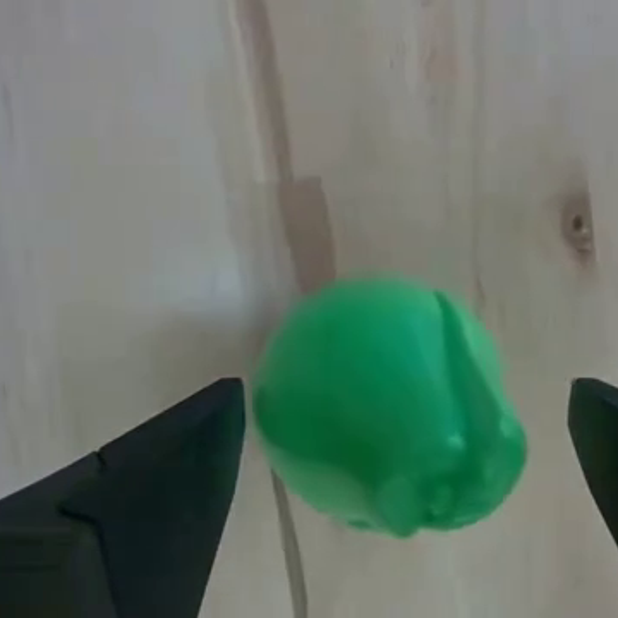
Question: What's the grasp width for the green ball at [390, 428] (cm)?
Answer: The physical width of the green ball at [390, 428] comes out to 4.8 cm.

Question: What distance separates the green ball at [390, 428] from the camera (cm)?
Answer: The camera sees the green ball at [390, 428] at a depth of 9.4 cm.

